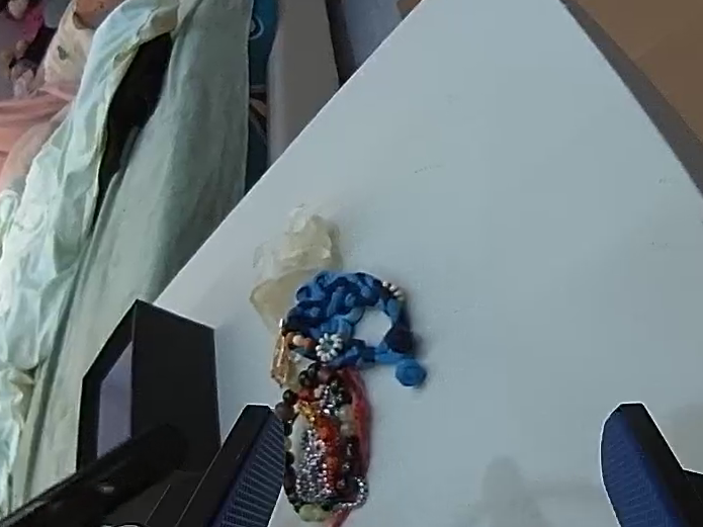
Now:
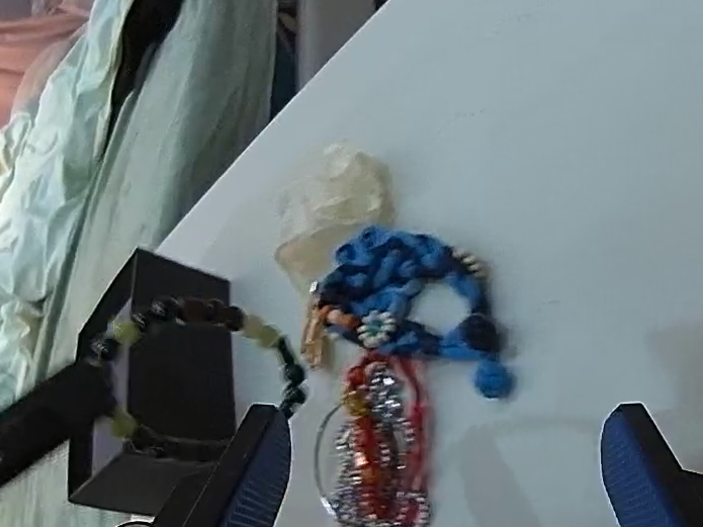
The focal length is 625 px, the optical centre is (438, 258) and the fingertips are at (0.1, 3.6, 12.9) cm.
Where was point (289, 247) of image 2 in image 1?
[261, 290]
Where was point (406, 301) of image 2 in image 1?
[350, 326]
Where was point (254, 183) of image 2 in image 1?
[232, 249]
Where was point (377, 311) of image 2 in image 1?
[328, 333]
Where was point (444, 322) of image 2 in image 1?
[376, 336]
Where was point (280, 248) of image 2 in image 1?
[254, 291]
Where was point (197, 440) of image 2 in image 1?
[186, 462]
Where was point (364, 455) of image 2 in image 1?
[319, 445]
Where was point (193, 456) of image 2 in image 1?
[184, 468]
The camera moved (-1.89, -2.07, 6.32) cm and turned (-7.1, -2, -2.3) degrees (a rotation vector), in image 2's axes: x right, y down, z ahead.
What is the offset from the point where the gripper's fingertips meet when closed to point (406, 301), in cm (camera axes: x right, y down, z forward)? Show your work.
In image 1: (350, 326)
Lens distortion: small
Corrected for the turn = (350, 326) rotated by (7.1, 2, 2.3) degrees = (372, 245)
Shift in y = 245 − 301 = -56 px
Pixels from centre = 245 − 258 = -13 px
Depth = (focal length × move down − pixels from centre × move ahead) ÷ shift = (625 × (-2.07) − (-13) × 6.32) ÷ (-56) = (-1293.75 − (-82.16)) ÷ (-56) = -1211.59 ÷ (-56) = 21.6 cm
Right of the camera = (x − centre x) × depth ÷ focal length = (406 − 438) × 21.6 ÷ 625 = -1.1 cm
Down from the camera = (y − centre y) × depth ÷ focal length = (301 − 258) × 21.6 ÷ 625 = 1.5 cm
From the fingertips = (right, down, depth) − fingertips = (-1.1, 1.5, 21.6) − (0.1, 3.6, 12.9) = (-1.2, -2.1, 8.7) cm
Would closing now pinch that exact spot? no
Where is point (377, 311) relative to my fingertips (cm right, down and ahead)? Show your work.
In image 1: (328, 333)
Lens distortion: small
Corrected for the turn = (328, 333) rotated by (7.1, 2, 2.3) degrees = (350, 251)
Shift in y = 251 − 311 = -60 px
Pixels from centre = 251 − 258 = -7 px
Depth = (focal length × move down − pixels from centre × move ahead) ÷ shift = (625 × (-2.07) − (-7) × 6.32) ÷ (-60) = (-1293.75 − (-44.24)) ÷ (-60) = -1249.51 ÷ (-60) = 20.8 cm
Right of the camera = (x − centre x) × depth ÷ focal length = (377 − 438) × 20.8 ÷ 625 = -2.0 cm
Down from the camera = (y − centre y) × depth ÷ focal length = (311 − 258) × 20.8 ÷ 625 = 1.8 cm
From the fingertips = (right, down, depth) − fingertips = (-2.0, 1.8, 20.8) − (0.1, 3.6, 12.9) = (-2.1, -1.8, 7.9) cm
Would closing now pinch that exact spot? no
